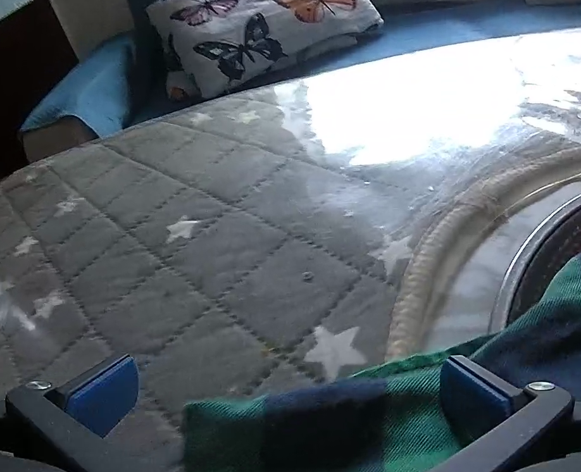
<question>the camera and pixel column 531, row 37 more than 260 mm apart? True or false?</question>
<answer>True</answer>
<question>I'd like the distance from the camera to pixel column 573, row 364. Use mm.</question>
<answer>133 mm</answer>
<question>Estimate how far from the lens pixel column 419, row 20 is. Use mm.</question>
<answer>1386 mm</answer>
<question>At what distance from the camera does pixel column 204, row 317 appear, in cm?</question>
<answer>22.2 cm</answer>
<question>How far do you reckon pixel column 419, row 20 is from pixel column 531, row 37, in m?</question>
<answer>1.171 m</answer>
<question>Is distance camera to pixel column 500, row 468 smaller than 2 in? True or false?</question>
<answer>False</answer>
